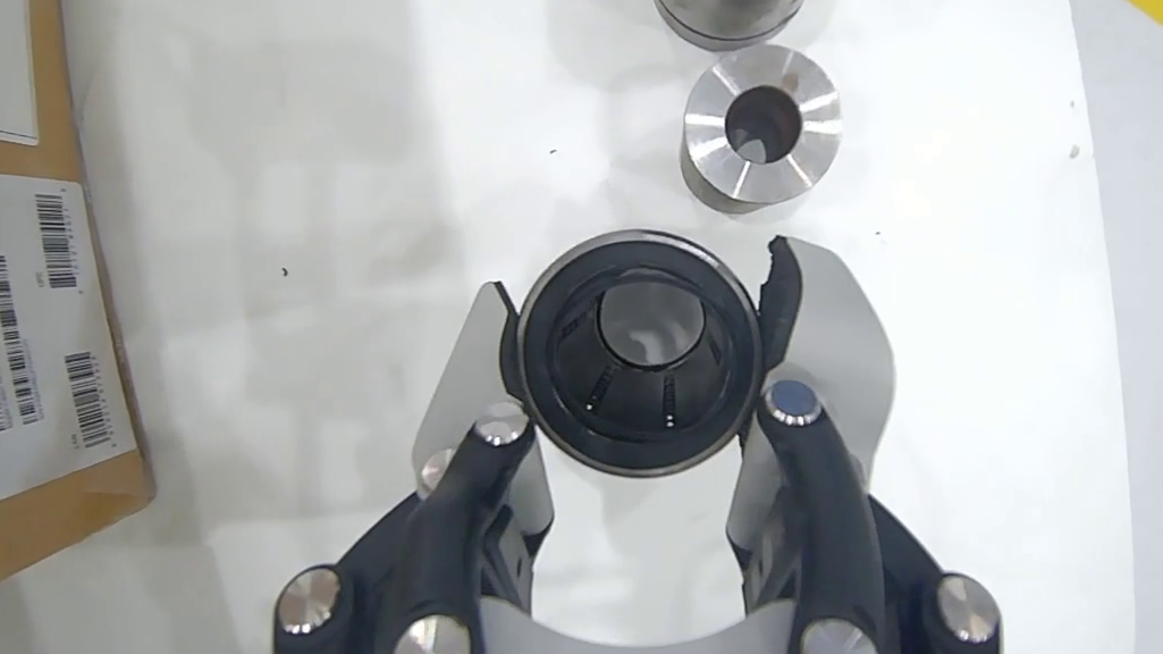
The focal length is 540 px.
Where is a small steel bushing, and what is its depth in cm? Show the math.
Location: (760, 131)
Edges: (683, 138), (840, 112)
Apparent size = √((840 - 683)² + (138 - 112)²) = 159 px
Real size ≈ 3.8 cm
Distance = focal length × real size / apparent size = 540 × 3.8 / 159 = 12.9 cm
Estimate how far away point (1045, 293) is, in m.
0.18
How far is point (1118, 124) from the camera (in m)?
0.72
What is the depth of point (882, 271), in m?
0.18
